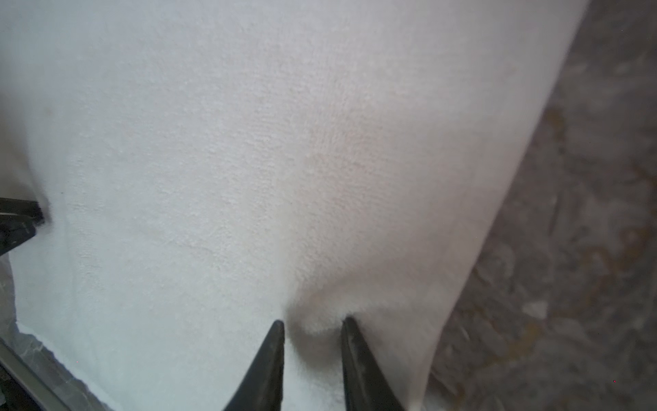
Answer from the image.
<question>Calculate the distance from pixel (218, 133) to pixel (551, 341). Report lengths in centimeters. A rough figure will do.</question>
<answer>13 cm</answer>
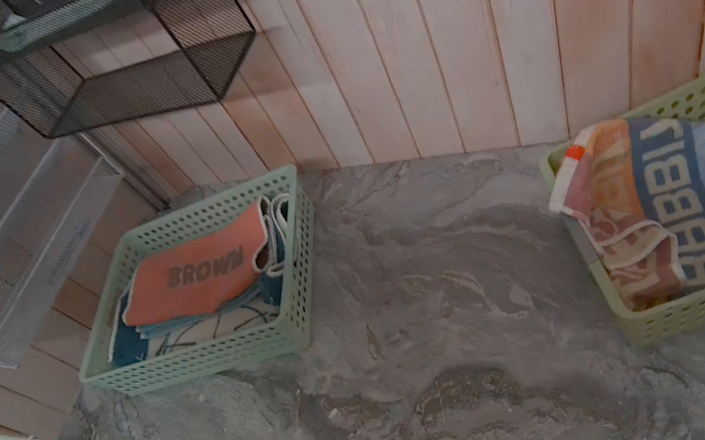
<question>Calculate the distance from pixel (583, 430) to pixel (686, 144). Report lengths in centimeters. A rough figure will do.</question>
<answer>30 cm</answer>
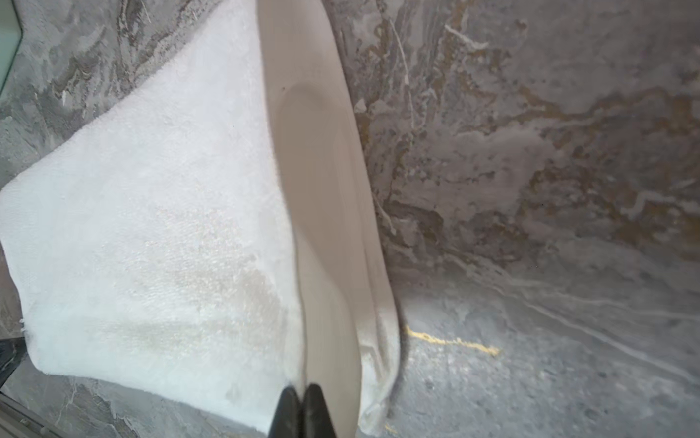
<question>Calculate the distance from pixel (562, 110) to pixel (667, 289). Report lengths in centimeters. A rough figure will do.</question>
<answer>6 cm</answer>
